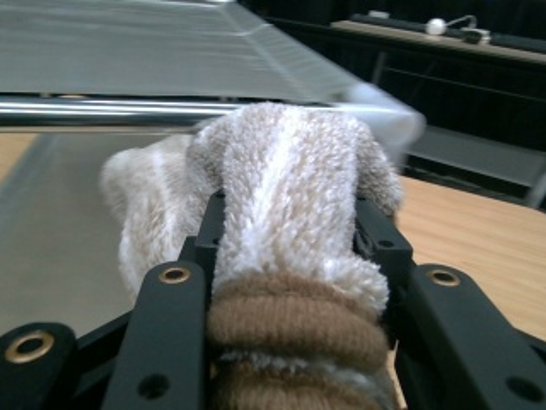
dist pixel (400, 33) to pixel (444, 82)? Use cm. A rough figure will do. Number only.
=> 49
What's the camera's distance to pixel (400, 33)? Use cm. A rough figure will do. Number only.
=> 120
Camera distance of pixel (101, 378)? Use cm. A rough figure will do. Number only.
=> 6
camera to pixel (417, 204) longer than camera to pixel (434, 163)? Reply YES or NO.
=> NO
